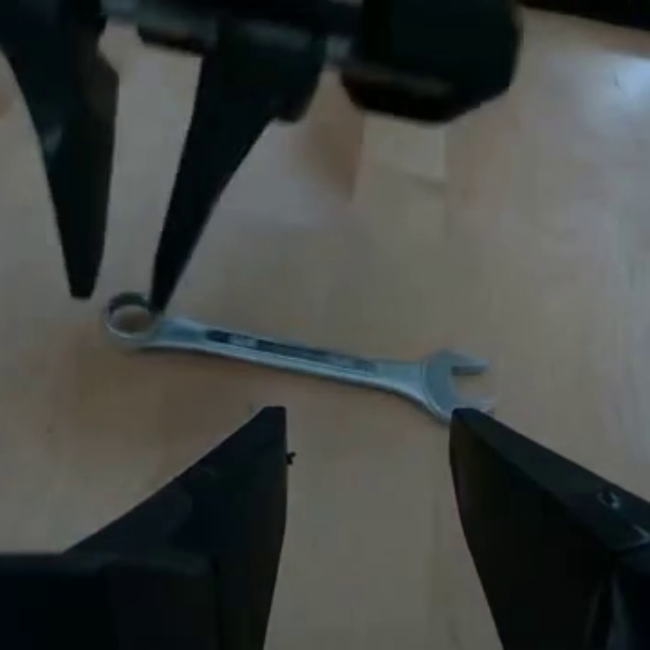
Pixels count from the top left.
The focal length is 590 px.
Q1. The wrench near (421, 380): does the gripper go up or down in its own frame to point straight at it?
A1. down

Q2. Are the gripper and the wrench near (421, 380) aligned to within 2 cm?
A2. no

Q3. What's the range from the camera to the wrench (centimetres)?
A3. 21.3 cm

